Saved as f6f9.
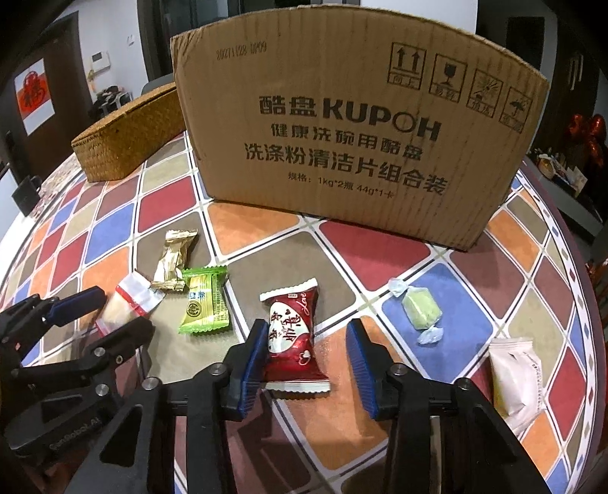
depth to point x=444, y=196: 13 centimeters
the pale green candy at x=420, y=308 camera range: 13 centimeters
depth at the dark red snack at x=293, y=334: 11 centimeters
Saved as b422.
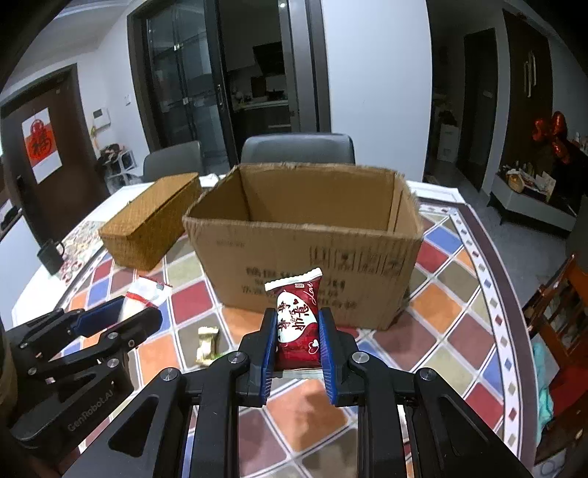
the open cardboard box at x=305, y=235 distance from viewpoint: 18 centimeters
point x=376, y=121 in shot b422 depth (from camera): 108 centimeters
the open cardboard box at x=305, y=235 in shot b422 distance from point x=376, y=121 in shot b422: 125 centimeters
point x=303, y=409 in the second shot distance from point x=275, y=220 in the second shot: 27 centimeters
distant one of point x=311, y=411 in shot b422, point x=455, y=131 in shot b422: Point x=455, y=131 in shot b422
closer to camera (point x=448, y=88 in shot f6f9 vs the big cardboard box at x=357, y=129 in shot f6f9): Point x=448, y=88 in shot f6f9
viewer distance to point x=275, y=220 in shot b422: 36 centimeters
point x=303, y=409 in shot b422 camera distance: 20 centimeters
